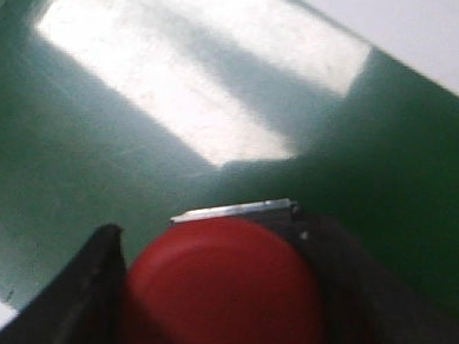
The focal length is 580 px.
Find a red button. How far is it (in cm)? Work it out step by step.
Pixel: (222, 313)
Endpoints: (123, 311), (322, 311)
Size in the image = 322 - 123 = 199 px
Real size ≈ 3.0 cm
Depth = focal length × real size / size in the image = 580 × 3.0 / 199 = 8.7 cm
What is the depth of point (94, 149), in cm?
20.5
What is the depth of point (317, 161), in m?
0.20
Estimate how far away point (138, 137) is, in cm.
20.3
